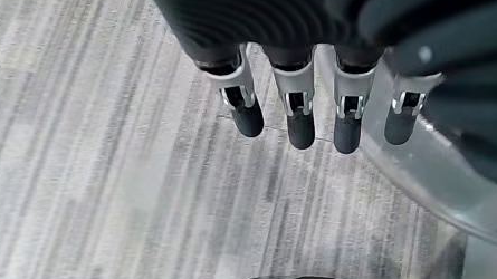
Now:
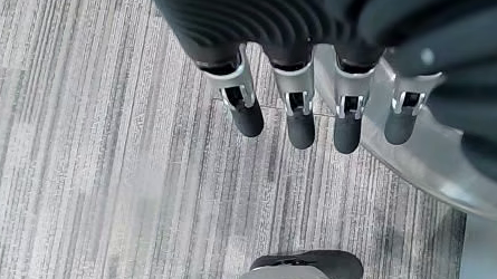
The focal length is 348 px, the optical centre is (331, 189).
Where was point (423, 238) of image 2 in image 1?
[420, 271]
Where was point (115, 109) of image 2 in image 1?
[119, 118]
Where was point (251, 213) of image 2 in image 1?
[246, 233]
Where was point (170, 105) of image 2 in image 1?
[175, 118]
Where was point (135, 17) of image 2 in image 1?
[151, 32]
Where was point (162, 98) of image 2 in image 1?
[168, 111]
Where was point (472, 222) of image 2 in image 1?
[471, 256]
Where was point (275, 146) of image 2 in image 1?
[276, 167]
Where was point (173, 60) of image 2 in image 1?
[184, 76]
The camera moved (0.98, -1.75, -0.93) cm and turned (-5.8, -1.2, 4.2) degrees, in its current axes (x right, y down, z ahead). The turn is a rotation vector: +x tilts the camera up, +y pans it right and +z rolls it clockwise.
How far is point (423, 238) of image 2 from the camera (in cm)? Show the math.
In image 1: (420, 271)
Lens distortion: small
Without the rotation = (420, 271) rotated by (5.8, 1.2, -4.2) degrees = (431, 228)
Disparity in y = 228 - 238 = -10 px
Pixels from centre = 228 - 189 = 39 px
Depth = (focal length * move down - pixels from centre * move ahead) / disparity = (348 * (-1.75) - 39 * (-0.93)) / (-10) = (-609 - (-36.27)) / (-10) = -572.73 / (-10) = 57.3 cm
